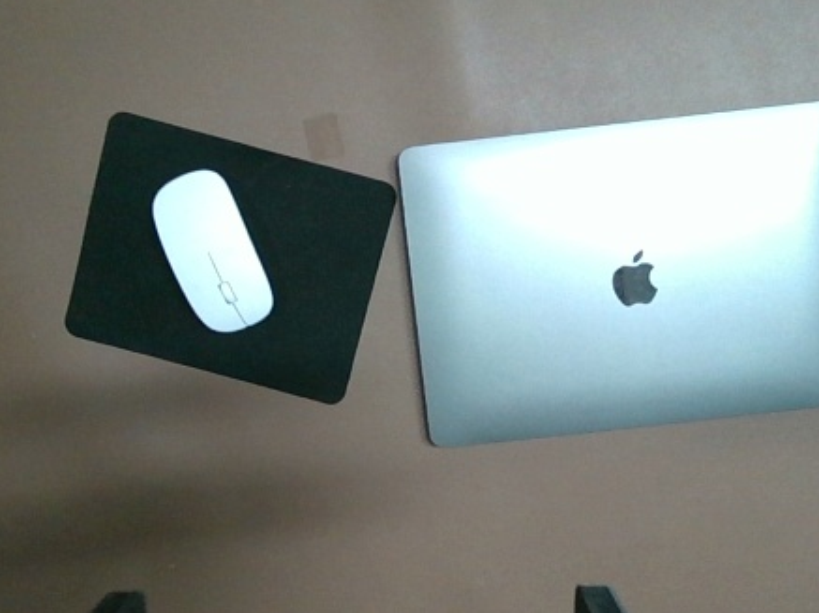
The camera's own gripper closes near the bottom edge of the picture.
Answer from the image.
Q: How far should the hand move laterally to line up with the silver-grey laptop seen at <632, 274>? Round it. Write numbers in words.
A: Right sixteen centimetres
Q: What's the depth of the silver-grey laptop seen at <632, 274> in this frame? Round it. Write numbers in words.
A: Fifty centimetres
